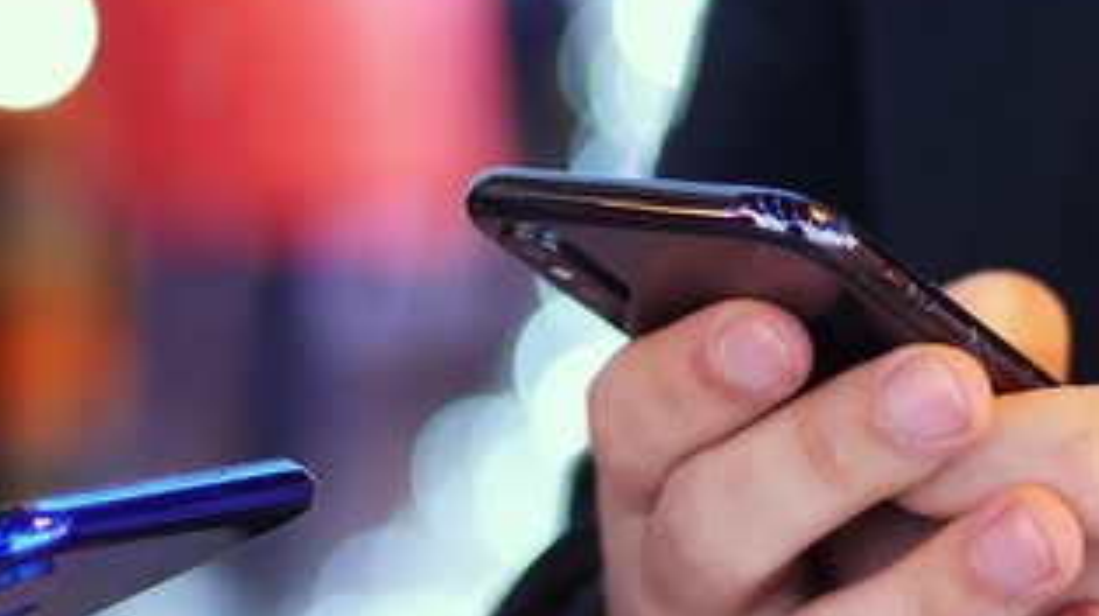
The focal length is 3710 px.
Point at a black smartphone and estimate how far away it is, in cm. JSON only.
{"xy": [726, 260], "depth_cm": 56.5}
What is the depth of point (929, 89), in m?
0.698
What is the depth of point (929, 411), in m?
0.558
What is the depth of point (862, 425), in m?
0.565
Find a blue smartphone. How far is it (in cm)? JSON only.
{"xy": [1, 586], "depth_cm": 53.7}
